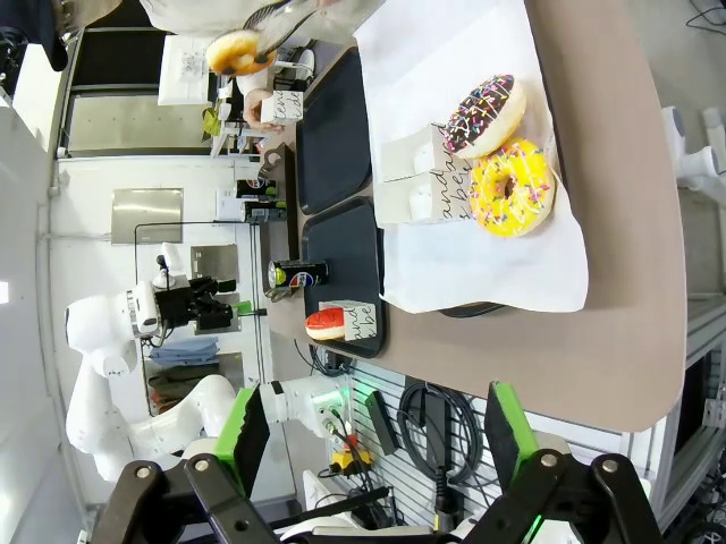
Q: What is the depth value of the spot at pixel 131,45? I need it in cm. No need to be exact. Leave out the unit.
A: 369
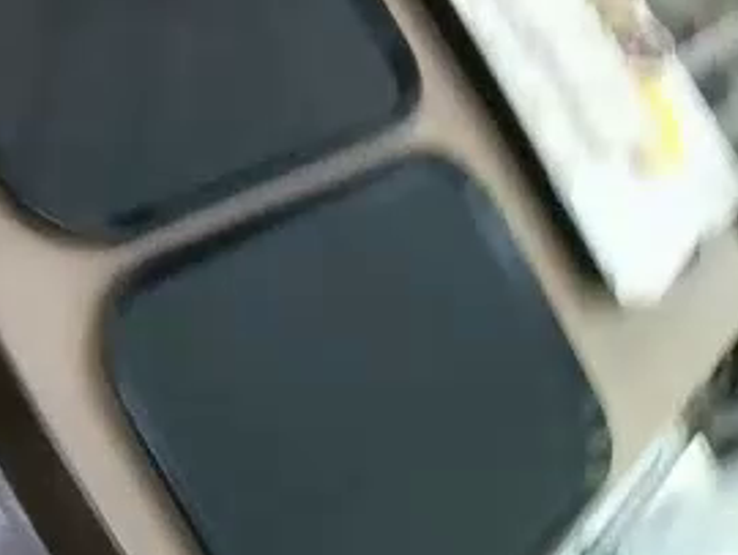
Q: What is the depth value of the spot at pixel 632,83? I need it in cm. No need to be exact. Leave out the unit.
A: 78
